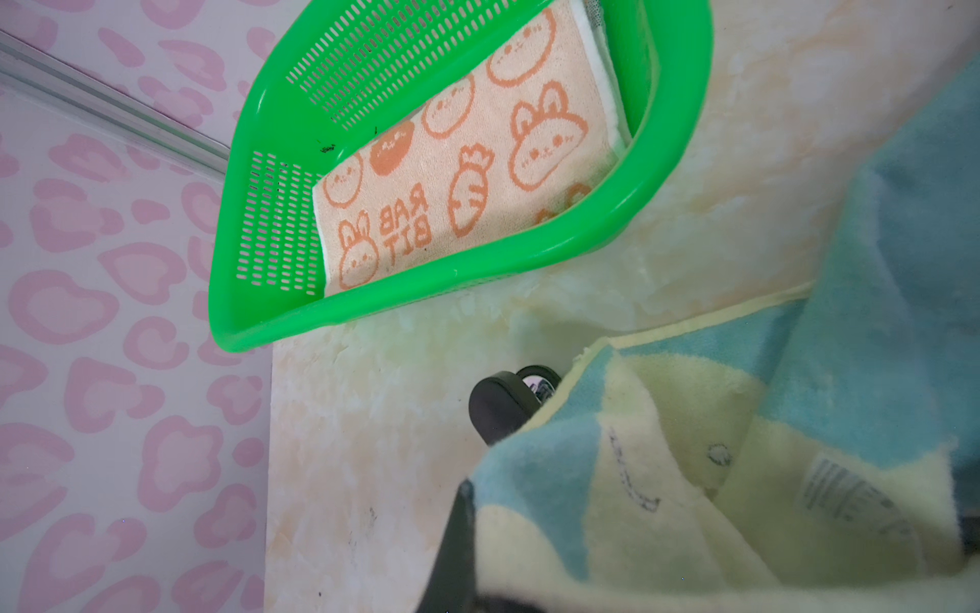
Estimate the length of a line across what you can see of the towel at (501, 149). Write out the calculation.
True size: about 25.6 cm
Edge pixels: (326, 282), (607, 70)
Size in the image = sqrt((607 - 326)^2 + (282 - 70)^2) = 352 px
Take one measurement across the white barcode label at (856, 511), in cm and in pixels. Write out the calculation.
True size: about 1.7 cm
Edge pixels: (849, 528), (869, 482)
Size in the image = sqrt((869 - 849)^2 + (528 - 482)^2) = 50 px
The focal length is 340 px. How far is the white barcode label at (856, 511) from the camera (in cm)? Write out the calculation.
Distance from the camera = focal length * true size / size in the image = 340 * 1.7 / 50 = 11.6 cm
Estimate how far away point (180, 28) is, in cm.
36.2
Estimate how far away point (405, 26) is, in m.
0.29
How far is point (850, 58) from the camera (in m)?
0.16
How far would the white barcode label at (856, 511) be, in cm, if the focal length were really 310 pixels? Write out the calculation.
Distance from the camera = focal length * true size / size in the image = 310 * 1.7 / 50 = 10.5 cm
